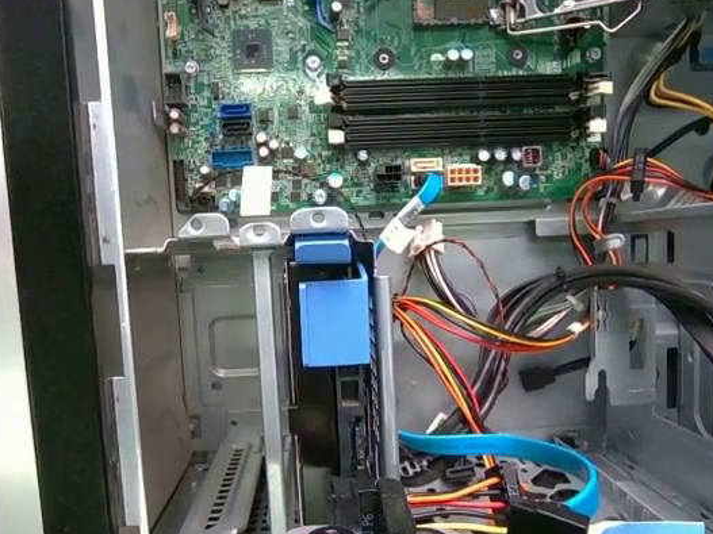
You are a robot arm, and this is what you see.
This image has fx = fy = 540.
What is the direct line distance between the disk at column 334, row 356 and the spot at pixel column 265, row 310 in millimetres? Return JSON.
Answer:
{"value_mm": 25}
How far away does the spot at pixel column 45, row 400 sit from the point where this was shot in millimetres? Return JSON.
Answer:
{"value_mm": 140}
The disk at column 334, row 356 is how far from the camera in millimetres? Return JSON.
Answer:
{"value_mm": 163}
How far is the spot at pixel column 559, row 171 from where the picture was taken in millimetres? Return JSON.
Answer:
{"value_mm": 312}
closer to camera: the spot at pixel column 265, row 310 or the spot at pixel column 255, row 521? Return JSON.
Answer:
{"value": "spot at pixel column 265, row 310"}
